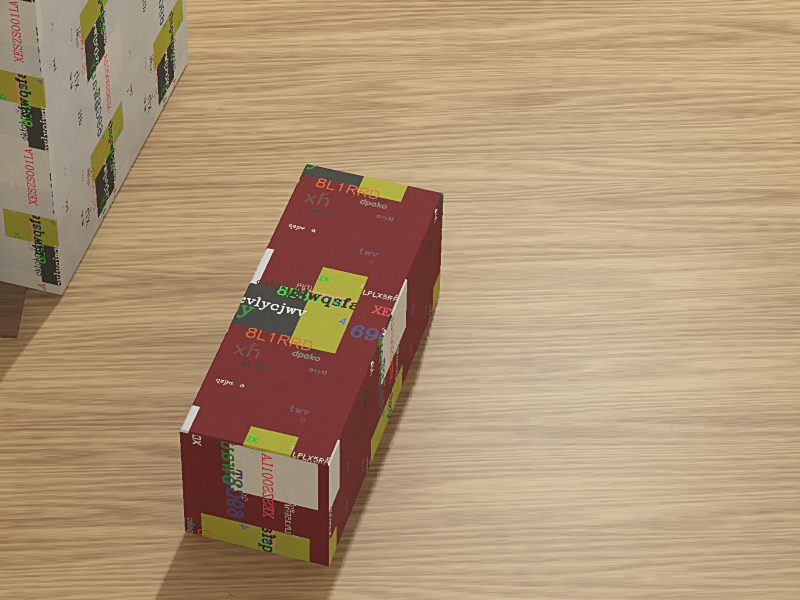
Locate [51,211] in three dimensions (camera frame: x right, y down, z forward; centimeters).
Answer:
(-17.6, -4.5, 145.4)

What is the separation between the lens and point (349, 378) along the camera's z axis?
1361mm

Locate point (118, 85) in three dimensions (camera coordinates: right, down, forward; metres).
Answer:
(-0.148, -0.113, 1.512)

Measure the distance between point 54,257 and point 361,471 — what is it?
0.205 metres

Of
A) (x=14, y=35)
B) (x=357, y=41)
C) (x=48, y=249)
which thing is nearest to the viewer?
(x=14, y=35)

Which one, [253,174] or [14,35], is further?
[253,174]

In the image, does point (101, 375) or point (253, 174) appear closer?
point (101, 375)

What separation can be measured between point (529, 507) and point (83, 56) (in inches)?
12.51

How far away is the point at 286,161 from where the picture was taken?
1575 millimetres

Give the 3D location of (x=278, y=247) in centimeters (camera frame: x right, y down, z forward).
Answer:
(-6.0, -2.6, 142.2)

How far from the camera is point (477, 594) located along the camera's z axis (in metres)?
1.365

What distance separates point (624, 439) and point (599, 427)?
1.4 centimetres

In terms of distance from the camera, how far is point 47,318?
4.881ft

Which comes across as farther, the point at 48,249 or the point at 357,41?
the point at 357,41

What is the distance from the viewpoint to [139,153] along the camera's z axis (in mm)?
1578

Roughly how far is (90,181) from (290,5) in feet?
0.732

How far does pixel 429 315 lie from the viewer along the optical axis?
148.9cm

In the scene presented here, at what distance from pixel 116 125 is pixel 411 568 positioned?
308 mm

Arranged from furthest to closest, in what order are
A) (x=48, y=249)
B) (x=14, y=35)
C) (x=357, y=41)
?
(x=357, y=41), (x=48, y=249), (x=14, y=35)

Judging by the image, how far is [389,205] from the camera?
144.5 cm

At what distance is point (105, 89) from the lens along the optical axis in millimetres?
1492

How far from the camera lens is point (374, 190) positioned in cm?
145.3

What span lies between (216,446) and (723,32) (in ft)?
1.566
